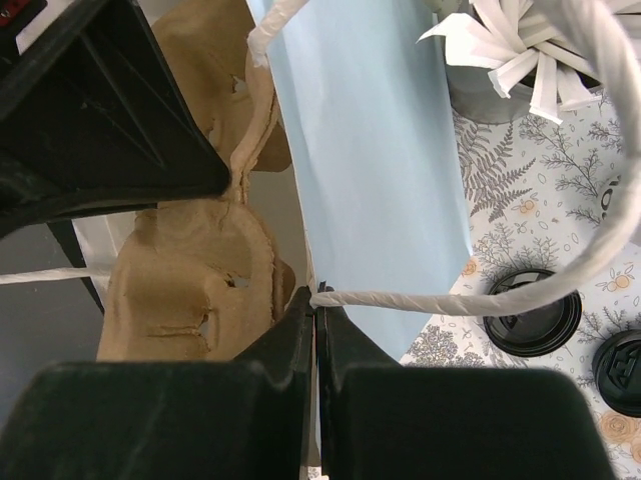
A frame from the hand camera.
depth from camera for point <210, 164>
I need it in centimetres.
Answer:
15.5
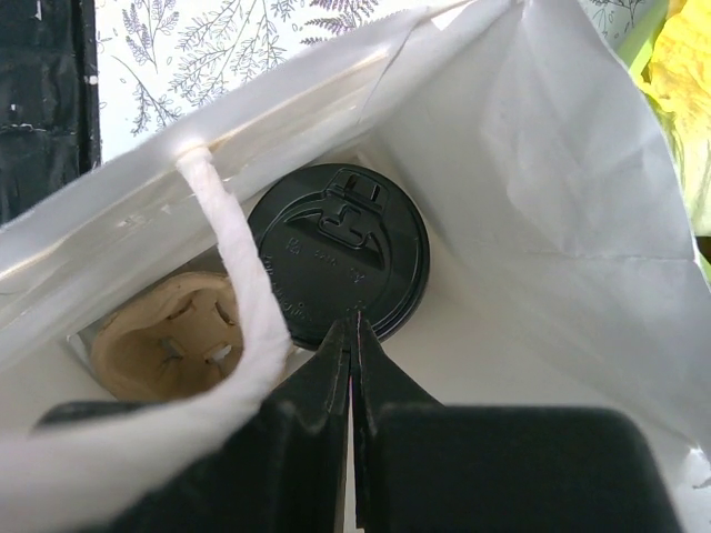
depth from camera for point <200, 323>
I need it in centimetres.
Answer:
31.1
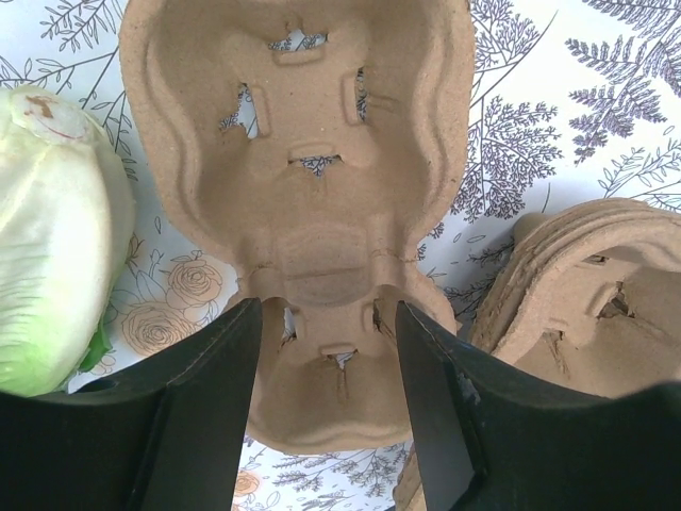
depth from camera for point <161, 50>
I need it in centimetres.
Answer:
11.9
